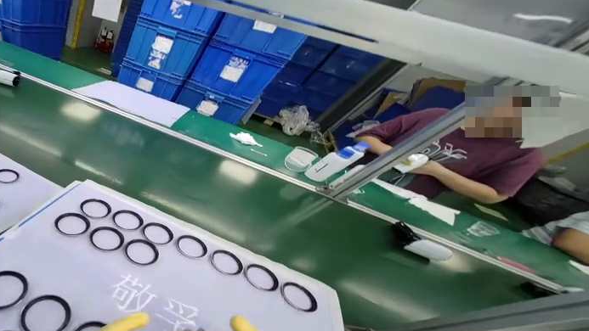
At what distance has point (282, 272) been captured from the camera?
0.52 metres

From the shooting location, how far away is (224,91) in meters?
1.59

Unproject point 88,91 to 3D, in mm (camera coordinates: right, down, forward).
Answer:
(-802, -468, 992)

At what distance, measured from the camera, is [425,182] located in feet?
6.39

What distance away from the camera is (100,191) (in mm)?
407

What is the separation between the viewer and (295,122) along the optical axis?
4592 millimetres

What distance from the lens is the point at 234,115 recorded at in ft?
5.76

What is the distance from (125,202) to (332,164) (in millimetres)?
958

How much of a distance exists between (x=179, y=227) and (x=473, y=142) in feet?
5.47

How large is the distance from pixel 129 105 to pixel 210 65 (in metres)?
0.61

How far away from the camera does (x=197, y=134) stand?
3.863 feet

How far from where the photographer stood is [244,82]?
1.57 meters

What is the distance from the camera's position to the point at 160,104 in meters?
1.21

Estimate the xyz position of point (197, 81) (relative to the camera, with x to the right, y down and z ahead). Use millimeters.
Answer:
(-464, -643, 1548)

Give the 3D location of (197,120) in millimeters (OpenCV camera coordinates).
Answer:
(-411, -311, 1370)
